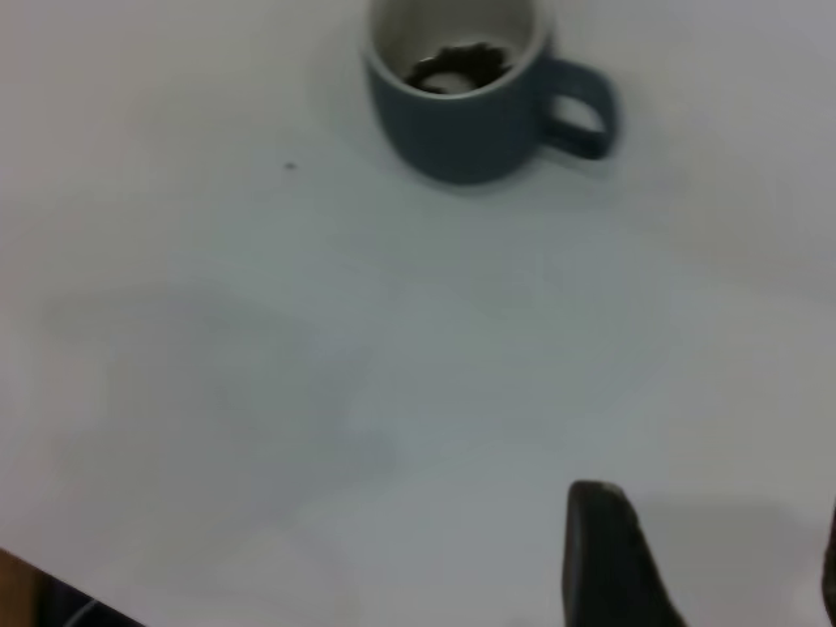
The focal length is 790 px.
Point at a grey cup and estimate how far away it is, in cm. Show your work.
Pixel: (457, 124)
Edges: (370, 92), (613, 92)
Size in pixels = 613 - 370 = 243 px
True size ~ 11.1 cm
Depth = focal length * true size / size in pixels = 790 * 11.1 / 243 = 36.1 cm
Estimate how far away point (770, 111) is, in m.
0.402
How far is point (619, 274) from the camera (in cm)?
39.3
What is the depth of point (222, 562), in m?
0.390
